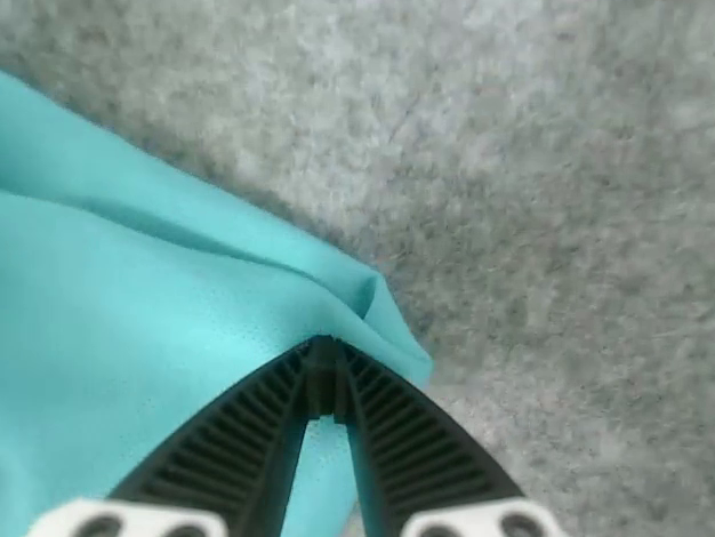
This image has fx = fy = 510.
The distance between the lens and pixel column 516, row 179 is 0.117m.
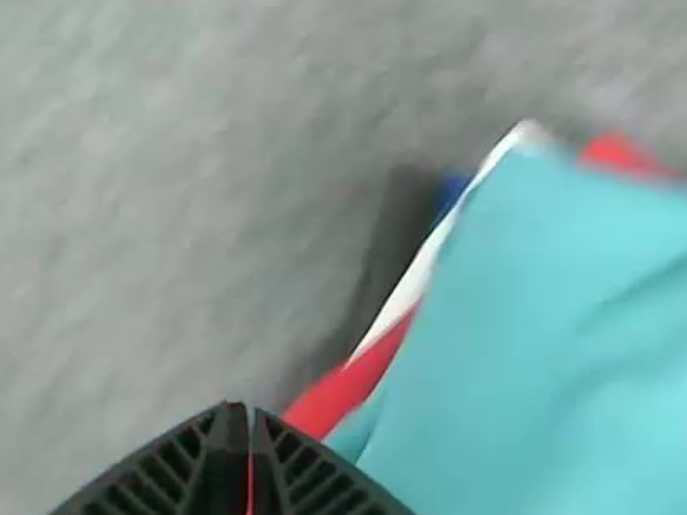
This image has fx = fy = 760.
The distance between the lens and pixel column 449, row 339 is 0.211m.
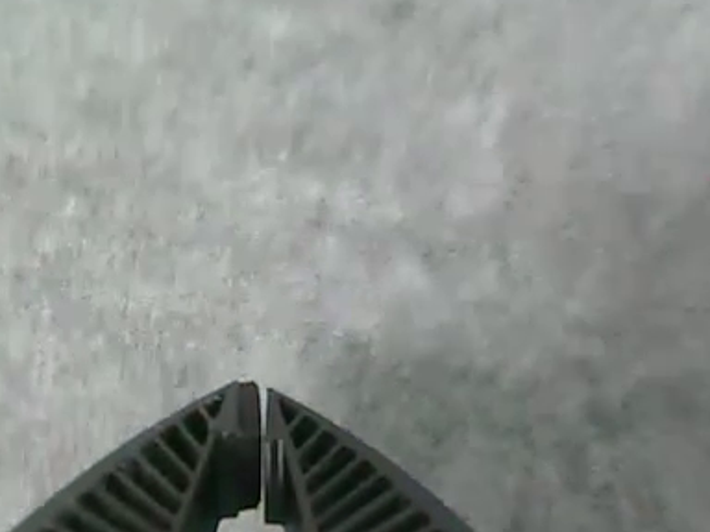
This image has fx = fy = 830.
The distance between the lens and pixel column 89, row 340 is 0.182m.
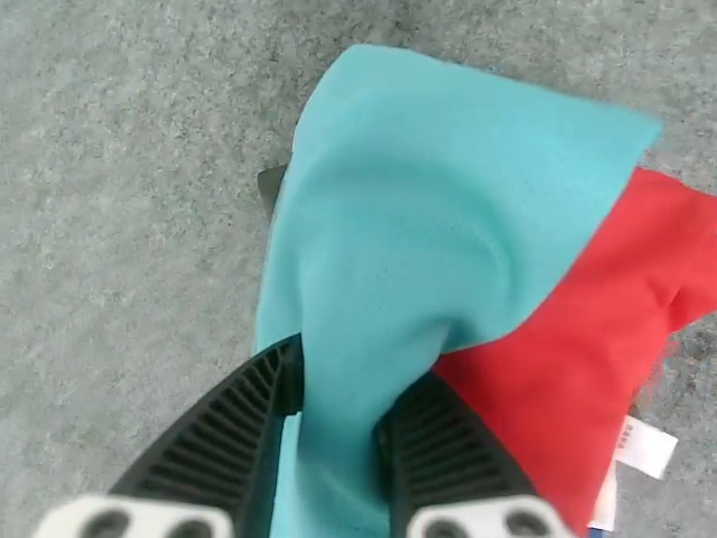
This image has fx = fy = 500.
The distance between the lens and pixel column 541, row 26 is 0.245m.
